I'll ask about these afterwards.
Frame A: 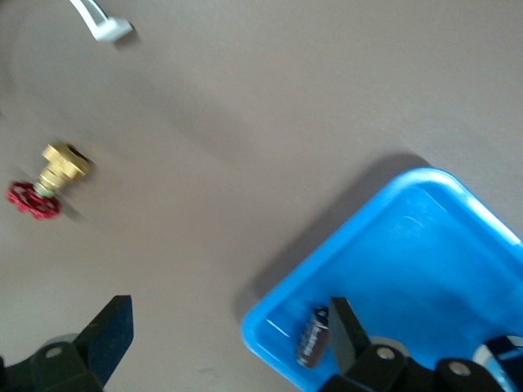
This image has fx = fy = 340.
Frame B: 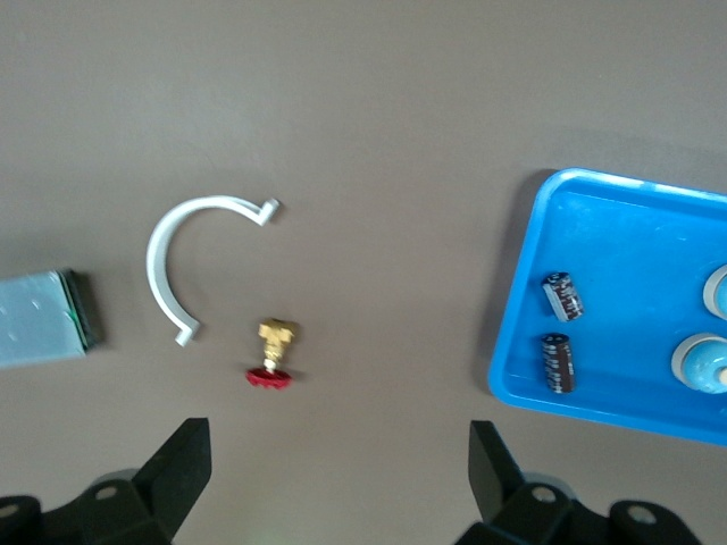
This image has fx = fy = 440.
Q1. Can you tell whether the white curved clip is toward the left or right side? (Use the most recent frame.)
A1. left

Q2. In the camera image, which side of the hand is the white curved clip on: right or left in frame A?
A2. left

